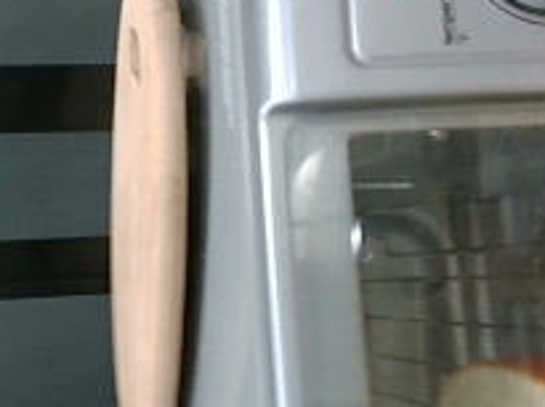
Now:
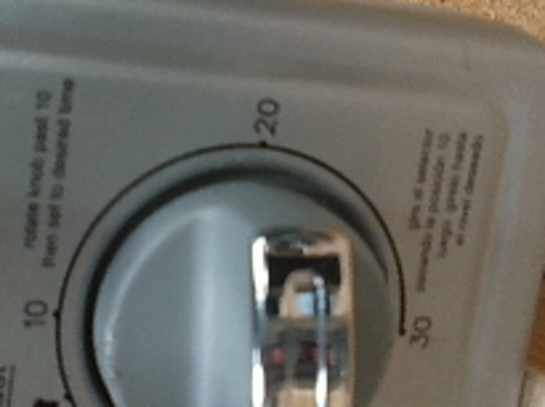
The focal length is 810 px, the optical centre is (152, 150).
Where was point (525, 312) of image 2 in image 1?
out of view
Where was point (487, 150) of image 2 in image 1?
out of view
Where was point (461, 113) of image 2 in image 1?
out of view
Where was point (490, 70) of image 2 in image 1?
out of view
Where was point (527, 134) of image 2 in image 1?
out of view
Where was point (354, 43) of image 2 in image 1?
out of view
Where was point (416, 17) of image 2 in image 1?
out of view
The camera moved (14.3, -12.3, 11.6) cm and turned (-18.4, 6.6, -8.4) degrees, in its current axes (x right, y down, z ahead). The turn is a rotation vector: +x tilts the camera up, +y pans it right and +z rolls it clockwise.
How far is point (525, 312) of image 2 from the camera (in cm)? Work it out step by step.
Same point in image 1: out of view, so can't triangulate
Depth by eye ≈ 10.7 cm
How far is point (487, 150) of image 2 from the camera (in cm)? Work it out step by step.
Same point in image 1: out of view, so can't triangulate
Depth by eye ≈ 10.1 cm
